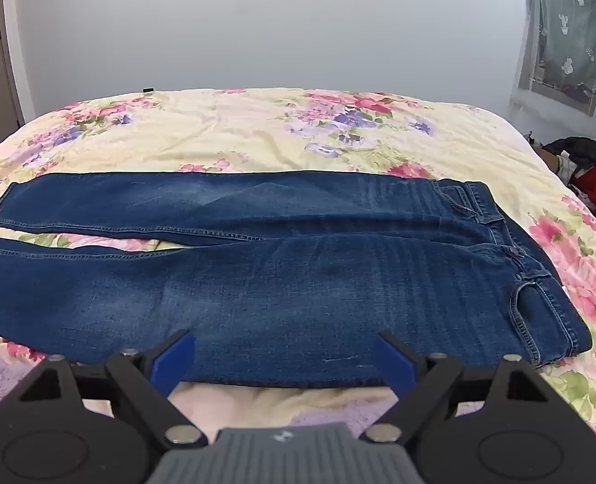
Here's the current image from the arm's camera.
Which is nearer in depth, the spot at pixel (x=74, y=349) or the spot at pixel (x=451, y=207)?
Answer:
The spot at pixel (x=74, y=349)
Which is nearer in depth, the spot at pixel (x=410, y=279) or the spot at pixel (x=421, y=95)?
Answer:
The spot at pixel (x=410, y=279)
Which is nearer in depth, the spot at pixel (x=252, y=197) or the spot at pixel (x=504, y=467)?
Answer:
The spot at pixel (x=504, y=467)
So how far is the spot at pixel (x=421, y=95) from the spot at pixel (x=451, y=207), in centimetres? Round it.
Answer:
171 cm
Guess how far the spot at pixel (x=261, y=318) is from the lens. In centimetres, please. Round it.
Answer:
36 cm
